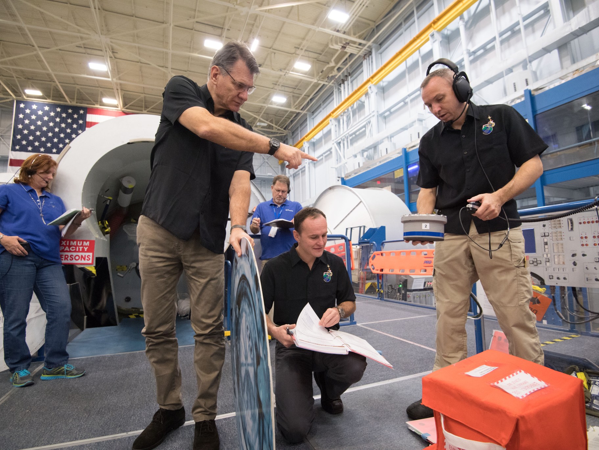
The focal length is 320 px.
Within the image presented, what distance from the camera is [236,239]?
112 centimetres

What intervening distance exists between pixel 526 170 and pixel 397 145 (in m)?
8.18

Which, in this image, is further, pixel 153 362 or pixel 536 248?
pixel 536 248

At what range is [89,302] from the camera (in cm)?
286

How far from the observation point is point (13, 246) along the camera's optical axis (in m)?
2.00

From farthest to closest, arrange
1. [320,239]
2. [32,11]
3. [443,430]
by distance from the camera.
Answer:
[32,11], [320,239], [443,430]

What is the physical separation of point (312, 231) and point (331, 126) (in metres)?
11.3

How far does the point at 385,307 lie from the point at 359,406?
3373mm

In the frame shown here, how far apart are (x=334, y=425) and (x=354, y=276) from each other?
554 centimetres

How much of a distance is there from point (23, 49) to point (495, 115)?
14571 mm

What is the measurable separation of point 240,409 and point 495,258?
119cm

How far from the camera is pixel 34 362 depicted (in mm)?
2513

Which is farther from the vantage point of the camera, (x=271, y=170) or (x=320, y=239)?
(x=271, y=170)

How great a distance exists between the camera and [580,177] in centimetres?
499

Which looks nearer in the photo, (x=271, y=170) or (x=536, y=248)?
(x=536, y=248)

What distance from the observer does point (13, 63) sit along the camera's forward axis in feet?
35.7

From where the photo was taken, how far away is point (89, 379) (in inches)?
84.6

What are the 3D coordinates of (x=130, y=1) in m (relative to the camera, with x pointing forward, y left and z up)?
(8.80, 4.70, 6.18)

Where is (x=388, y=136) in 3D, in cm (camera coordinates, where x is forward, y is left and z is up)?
(911, -251, 249)

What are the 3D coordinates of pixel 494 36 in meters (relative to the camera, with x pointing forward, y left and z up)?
(6.60, -3.98, 3.84)

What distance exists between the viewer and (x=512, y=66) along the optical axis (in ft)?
19.4

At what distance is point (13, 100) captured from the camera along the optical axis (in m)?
12.1

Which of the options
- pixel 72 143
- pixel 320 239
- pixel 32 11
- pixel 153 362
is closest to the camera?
pixel 153 362
